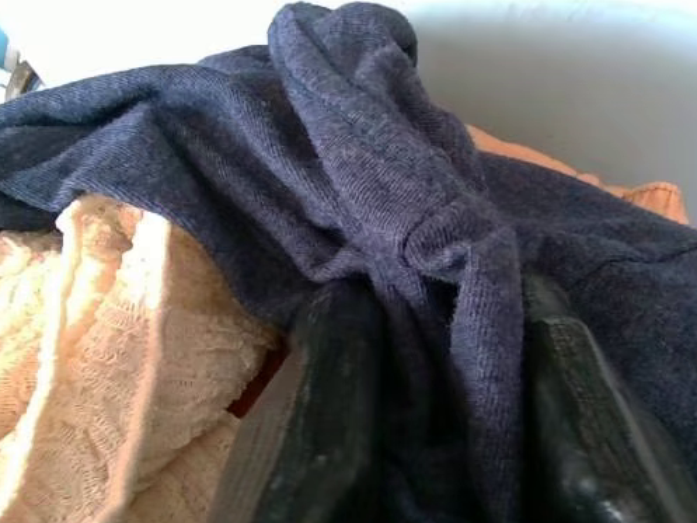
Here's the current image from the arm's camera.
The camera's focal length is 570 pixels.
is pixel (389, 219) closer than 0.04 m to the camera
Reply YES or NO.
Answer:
NO.
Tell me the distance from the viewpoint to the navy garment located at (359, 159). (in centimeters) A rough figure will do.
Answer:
8 cm.
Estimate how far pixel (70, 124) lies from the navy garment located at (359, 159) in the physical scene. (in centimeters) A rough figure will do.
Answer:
7 cm.
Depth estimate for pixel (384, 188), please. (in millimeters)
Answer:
80 mm.
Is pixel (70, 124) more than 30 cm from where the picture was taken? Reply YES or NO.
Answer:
NO.
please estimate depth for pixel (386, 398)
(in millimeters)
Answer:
76 mm.
